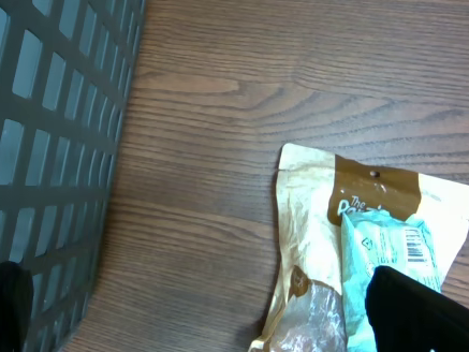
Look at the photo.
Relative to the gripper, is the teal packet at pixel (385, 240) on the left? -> Nope
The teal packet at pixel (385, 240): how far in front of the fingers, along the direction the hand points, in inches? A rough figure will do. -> 5 in
